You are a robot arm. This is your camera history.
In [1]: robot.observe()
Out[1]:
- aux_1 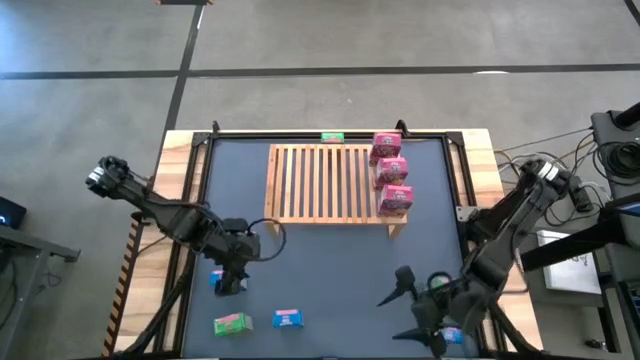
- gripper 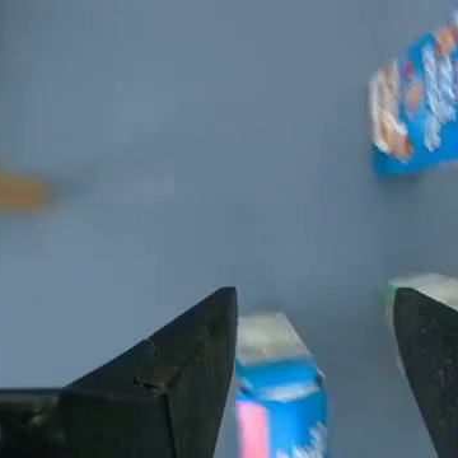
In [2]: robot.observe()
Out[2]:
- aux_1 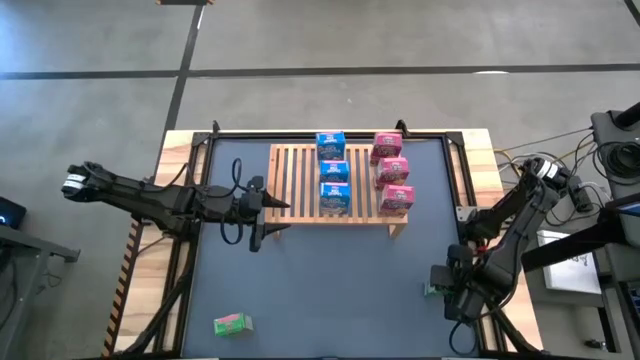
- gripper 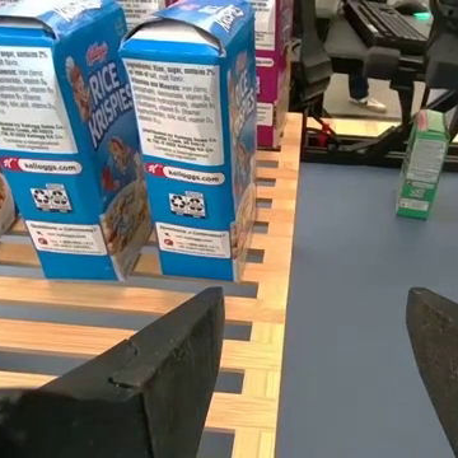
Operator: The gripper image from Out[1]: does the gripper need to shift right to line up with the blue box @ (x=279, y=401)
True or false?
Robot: false
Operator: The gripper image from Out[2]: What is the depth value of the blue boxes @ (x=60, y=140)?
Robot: ~16.3 centimeters
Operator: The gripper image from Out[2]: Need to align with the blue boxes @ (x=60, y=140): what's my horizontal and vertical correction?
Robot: left 9.8 centimeters, up 3.4 centimeters
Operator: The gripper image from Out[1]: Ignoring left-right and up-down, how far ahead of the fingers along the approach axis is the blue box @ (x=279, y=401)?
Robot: ~3.6 centimeters
